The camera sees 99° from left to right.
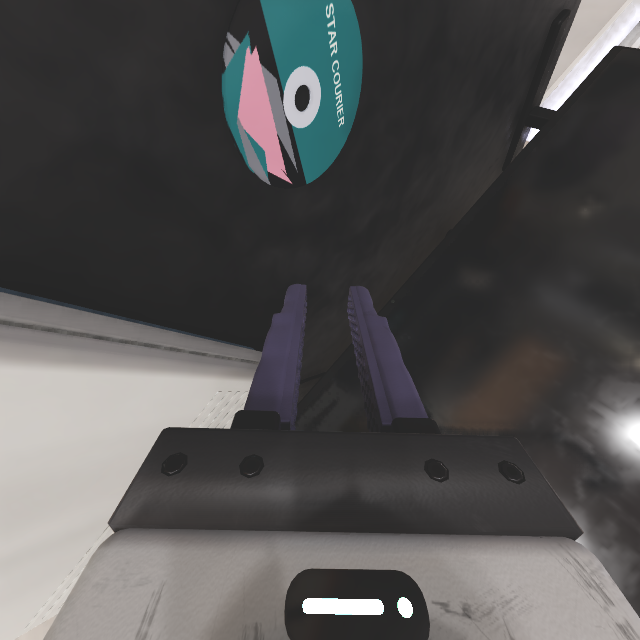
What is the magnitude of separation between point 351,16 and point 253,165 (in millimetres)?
112

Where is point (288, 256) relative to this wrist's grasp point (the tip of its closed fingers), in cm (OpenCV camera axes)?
(-3.7, -5.1, 11.3)

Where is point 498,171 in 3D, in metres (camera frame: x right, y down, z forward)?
(0.372, -0.310, 0.570)

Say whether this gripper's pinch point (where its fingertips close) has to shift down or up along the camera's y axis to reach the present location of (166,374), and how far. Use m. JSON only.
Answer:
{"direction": "down", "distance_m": 0.048}

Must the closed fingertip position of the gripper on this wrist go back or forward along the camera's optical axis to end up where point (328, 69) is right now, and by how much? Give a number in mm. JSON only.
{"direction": "forward", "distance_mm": 22}

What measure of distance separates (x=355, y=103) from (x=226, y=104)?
0.376 ft

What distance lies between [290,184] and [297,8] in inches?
3.81

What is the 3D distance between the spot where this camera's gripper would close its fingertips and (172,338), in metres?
0.12

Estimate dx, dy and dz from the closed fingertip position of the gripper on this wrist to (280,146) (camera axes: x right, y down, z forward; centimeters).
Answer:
(-3.3, -11.3, 3.2)

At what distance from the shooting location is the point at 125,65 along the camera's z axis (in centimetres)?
12.5

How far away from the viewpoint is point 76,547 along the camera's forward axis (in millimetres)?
221

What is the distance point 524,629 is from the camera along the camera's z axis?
1.41 inches

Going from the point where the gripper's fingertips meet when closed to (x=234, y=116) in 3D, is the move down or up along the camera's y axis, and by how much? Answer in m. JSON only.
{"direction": "up", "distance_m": 0.110}

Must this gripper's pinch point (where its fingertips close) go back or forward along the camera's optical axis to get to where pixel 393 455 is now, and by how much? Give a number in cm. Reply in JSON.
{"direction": "back", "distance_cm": 11.0}

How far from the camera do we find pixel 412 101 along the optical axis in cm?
26.8

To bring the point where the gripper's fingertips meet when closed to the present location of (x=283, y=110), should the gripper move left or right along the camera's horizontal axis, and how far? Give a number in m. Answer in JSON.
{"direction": "left", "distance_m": 0.029}

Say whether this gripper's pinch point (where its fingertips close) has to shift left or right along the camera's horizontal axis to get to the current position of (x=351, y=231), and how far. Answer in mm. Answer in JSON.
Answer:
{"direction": "right", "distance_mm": 34}

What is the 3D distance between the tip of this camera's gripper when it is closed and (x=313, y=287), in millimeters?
185

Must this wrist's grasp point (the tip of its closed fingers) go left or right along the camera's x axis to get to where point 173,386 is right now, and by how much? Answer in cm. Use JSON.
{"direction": "left", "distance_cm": 10.2}

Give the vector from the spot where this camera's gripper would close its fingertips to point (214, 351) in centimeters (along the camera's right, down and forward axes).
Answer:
(-9.4, 4.0, 6.4)
